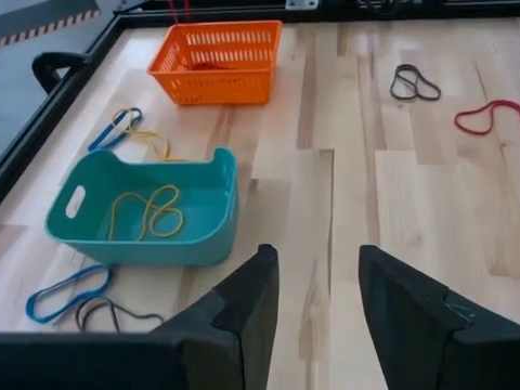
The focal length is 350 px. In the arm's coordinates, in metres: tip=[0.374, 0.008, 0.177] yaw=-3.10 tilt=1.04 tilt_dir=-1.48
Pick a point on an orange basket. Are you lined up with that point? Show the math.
Orange basket: pixel (233, 55)
Where the gripper would land if lowered vertically: (321, 386)
Gap right in the picture: about -0.100 m
Gap up in the picture: about 0.410 m
Picture right, in the arm's axes = (cos(yaw), sin(yaw)) = (cos(-3.10), sin(-3.10)) = (-0.999, -0.042)
Picture up, in the arm's axes = (-sin(yaw), cos(yaw)) = (0.042, -0.999)
Move = gap right * picture right + gap up * picture up = -0.100 * (-0.999, -0.042) + 0.410 * (0.042, -0.999) = (0.117, -0.405) m
New position = tip + move = (0.374, 0.008) + (0.117, -0.405) = (0.491, -0.397) m
Distance to move = sqrt(0.117^2 + (-0.405)^2) = 0.422 m
Lined up (within 0.02 m)? 0.422 >= 0.02, so no
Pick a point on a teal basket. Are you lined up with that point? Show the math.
Teal basket: pixel (103, 178)
Where the gripper would land if lowered vertically: (321, 386)
Gap right in the picture: about -0.205 m
Gap up in the picture: about 0.178 m
Picture right, in the arm's axes = (cos(yaw), sin(yaw)) = (cos(-3.10), sin(-3.10)) = (-0.999, -0.042)
Picture up, in the arm's axes = (-sin(yaw), cos(yaw)) = (0.042, -0.999)
Move = gap right * picture right + gap up * picture up = -0.205 * (-0.999, -0.042) + 0.178 * (0.042, -0.999) = (0.212, -0.169) m
New position = tip + move = (0.374, 0.008) + (0.212, -0.169) = (0.586, -0.161) m
Distance to move = sqrt(0.212^2 + (-0.169)^2) = 0.271 m
Lined up (within 0.02 m)? 0.271 >= 0.02, so no
